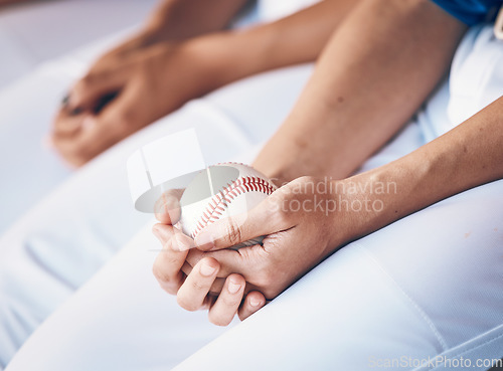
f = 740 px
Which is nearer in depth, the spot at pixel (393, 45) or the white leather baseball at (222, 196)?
the white leather baseball at (222, 196)
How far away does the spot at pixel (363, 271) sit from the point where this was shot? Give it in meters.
roughly 0.539 metres
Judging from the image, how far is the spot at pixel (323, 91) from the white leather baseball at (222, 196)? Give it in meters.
roughly 0.189 metres
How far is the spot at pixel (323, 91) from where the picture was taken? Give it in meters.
roughly 0.703 metres
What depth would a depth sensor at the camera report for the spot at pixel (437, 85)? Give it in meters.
roughly 0.733 metres
